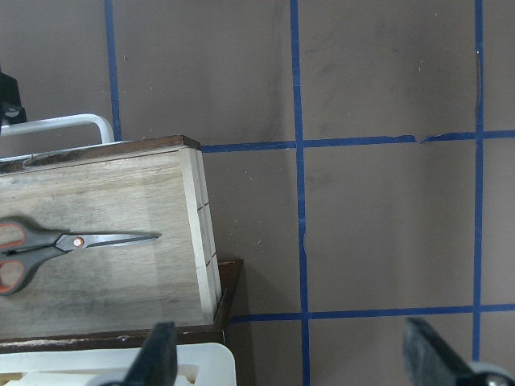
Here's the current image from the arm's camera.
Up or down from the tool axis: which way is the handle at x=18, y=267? The gripper should go down.
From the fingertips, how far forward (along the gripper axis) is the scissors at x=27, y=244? 20.7 cm from the fingertips.
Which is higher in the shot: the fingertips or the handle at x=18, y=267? The handle at x=18, y=267 is higher in the shot.
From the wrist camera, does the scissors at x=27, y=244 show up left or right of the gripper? Left.
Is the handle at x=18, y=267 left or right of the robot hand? I'd say left.
